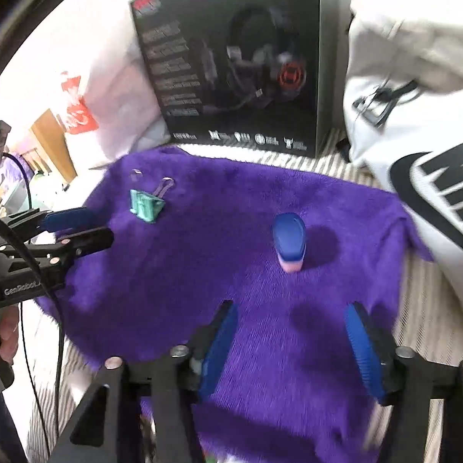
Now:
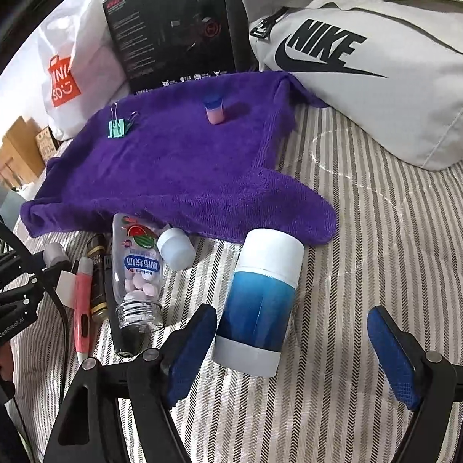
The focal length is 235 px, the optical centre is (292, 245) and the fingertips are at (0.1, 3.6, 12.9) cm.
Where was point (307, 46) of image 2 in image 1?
[454, 195]
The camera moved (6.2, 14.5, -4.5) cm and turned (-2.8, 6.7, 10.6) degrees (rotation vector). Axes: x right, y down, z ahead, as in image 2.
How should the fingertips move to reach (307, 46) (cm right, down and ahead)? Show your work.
Same point in image 1: (454, 195)
Lens distortion: too large to triangulate
Depth by eye ≈ 17.0 cm
Right of the camera ≈ 1.5 cm
Down from the camera ≈ -19.8 cm
From the fingertips = (right, down, depth) - fingertips = (1.5, -19.8, 17.0) - (0.1, 3.6, 12.9) = (1.4, -23.4, 4.1) cm
If I closed now, would that point be between the fingertips? no
